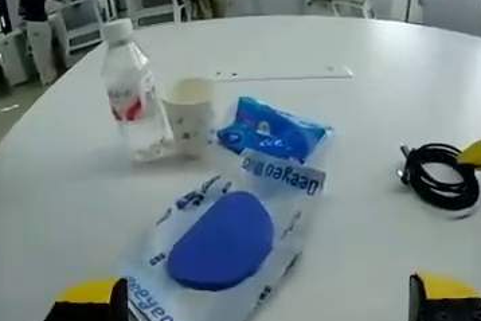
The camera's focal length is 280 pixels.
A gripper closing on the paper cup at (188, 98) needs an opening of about 2.0 inches.
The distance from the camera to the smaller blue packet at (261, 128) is 14.5 inches.
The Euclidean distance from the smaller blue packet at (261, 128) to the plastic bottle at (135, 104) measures 6.4 inches.
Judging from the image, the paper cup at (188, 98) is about 3.8 inches long.
